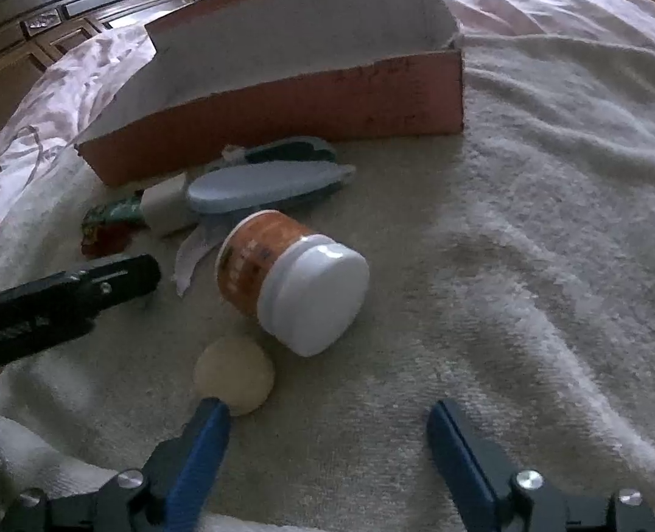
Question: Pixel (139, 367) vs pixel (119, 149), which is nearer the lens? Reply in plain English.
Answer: Looking at pixel (139, 367) and pixel (119, 149), what sits nearer the lens is pixel (139, 367).

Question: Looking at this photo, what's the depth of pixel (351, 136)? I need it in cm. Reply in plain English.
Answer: The z-distance from the camera to pixel (351, 136) is 21.1 centimetres.

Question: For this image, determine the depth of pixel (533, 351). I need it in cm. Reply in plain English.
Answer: Pixel (533, 351) sits 11.7 centimetres from the camera.

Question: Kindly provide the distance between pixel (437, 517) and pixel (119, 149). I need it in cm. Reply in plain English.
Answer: As the crow flies, pixel (437, 517) to pixel (119, 149) is 28.7 centimetres.

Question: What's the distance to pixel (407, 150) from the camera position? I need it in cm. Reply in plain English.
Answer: Measured from the camera, pixel (407, 150) is 19.9 centimetres away.

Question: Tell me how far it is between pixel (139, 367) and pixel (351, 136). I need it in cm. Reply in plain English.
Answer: A string stretched from pixel (139, 367) to pixel (351, 136) would measure 17.0 centimetres.

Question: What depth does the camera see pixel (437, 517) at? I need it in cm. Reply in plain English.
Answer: The distance between the camera and pixel (437, 517) comes out to 9.4 centimetres.

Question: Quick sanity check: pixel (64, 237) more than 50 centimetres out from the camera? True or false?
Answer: False

